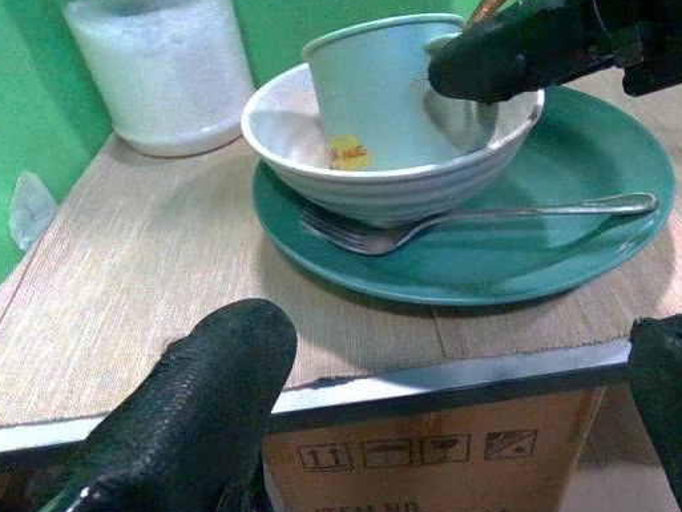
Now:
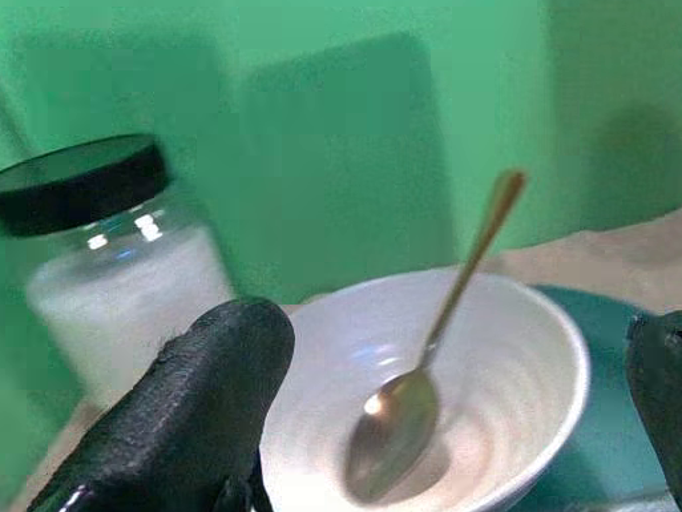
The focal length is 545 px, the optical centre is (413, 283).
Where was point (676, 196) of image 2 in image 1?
hidden
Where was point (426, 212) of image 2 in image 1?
[429, 6]
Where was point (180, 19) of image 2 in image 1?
out of view
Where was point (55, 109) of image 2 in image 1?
out of view
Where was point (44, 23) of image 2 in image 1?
out of view
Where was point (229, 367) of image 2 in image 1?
on the gripper
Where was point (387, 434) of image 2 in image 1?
hidden
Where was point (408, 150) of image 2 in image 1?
out of view
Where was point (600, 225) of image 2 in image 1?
hidden
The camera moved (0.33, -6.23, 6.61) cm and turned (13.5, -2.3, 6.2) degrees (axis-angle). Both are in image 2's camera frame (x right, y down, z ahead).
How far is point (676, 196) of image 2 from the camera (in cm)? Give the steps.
In image 1: hidden, so can't triangulate
Depth ≈ 42.7 cm
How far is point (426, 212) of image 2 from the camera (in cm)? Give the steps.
In image 1: (429, 6)
Lens distortion: small
Corrected for the turn = (429, 6) rotated by (-13.5, 2.3, -6.2) degrees = (428, 151)
Parallax in y = 151 - 212 = -61 px
Pixels from centre = 151 - 283 = -132 px
Depth = (focal length * move down - pixels from centre * move ahead) / parallax = (545 * (-6.23) - (-132) * 6.61) / (-61) = (-3395.35 - (-872.52)) / (-61) = -2522.83 / (-61) = 41.4 cm
